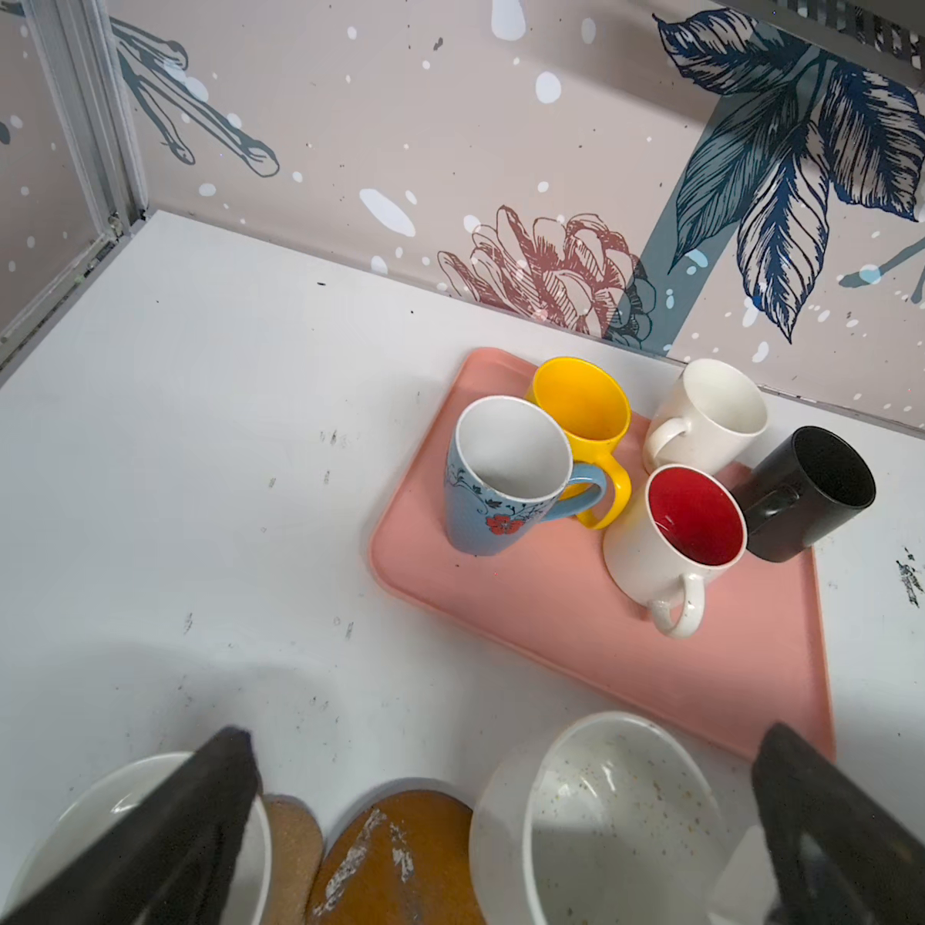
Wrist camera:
**displacement to the brown coaster seen at [393, 872], fingertip origin, gripper axes**
Move the gripper 5.6 centimeters left, 22.6 centimeters down and 9.4 centimeters forward.

**Is the red-lined mug seen at [686, 515] leftwards compared to the claw? Answer yes or no.**
No

**If the hand keeps moving straight where it points, how far until the fingertips are level with the red-lined mug seen at [686, 515]?**
The red-lined mug seen at [686, 515] is 30.3 centimeters ahead.

**How far in the gripper's pointing direction does the blue mug seen at [512, 470] lie beyond the fingertips?**
29.1 centimeters more.

